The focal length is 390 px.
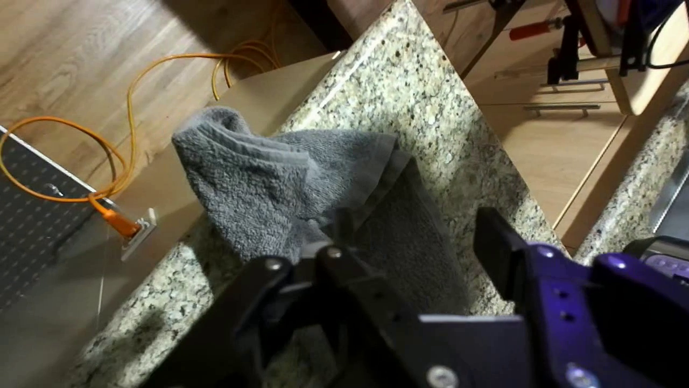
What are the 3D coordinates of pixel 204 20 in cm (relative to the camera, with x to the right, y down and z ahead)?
(-39.7, -48.7, 110.0)

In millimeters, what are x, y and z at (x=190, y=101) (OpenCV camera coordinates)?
(-444, -267, 1121)

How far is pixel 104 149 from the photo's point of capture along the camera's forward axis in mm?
1037

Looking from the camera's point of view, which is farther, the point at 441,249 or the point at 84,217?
the point at 84,217

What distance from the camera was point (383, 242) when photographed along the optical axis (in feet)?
1.418

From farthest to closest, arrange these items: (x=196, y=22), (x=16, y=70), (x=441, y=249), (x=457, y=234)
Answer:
(x=196, y=22), (x=16, y=70), (x=457, y=234), (x=441, y=249)

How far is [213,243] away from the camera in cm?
36.7

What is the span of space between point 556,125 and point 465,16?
2.353 feet

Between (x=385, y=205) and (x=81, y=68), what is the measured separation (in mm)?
954

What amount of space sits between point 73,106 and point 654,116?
4.378 feet

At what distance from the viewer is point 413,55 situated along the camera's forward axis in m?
0.441

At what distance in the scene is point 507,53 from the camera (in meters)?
1.387

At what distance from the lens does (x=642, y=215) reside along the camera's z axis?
77.6 centimetres

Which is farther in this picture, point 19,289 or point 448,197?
point 19,289

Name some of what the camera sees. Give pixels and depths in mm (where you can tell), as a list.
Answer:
- grey towel (253,194): 299 mm
- granite counter (408,81): 444 mm
- orange cord (132,108)

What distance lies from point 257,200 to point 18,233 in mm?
996

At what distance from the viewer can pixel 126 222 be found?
0.605 metres

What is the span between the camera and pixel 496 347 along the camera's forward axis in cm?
8.8
